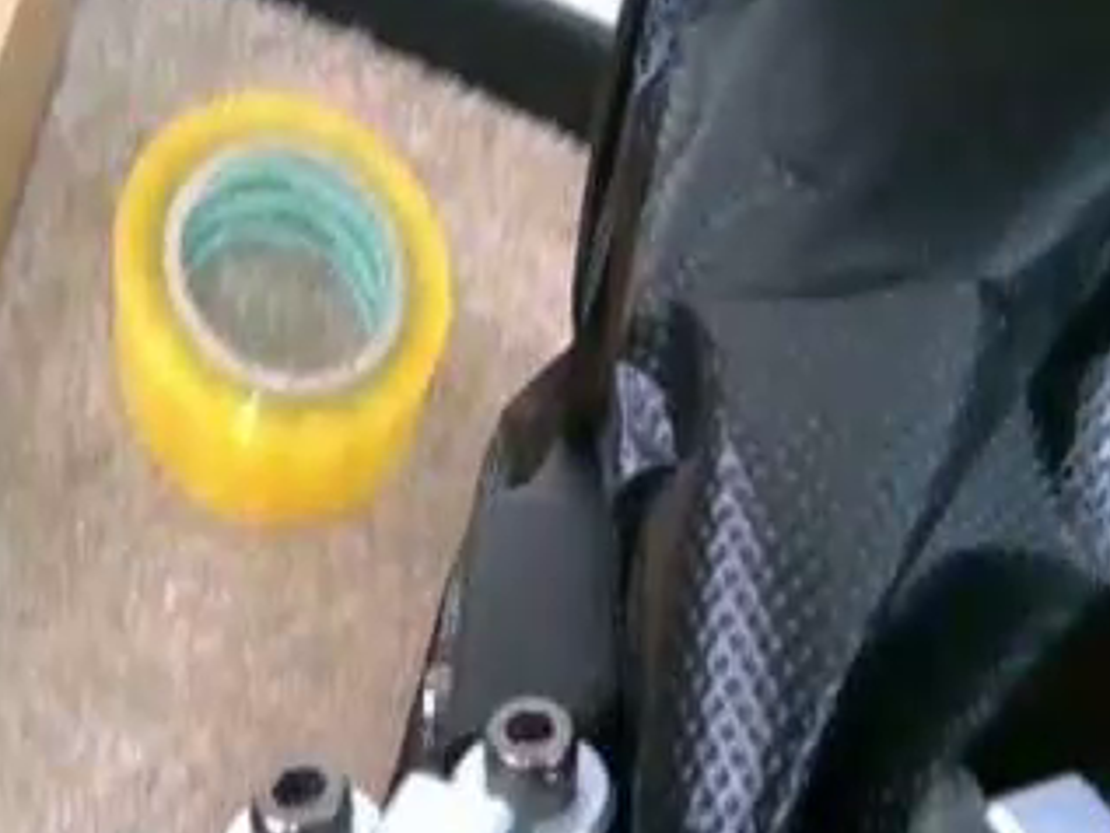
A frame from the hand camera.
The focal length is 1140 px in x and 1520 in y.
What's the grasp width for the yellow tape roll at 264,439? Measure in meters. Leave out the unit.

0.114

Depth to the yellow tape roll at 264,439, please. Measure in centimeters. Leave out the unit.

37.5

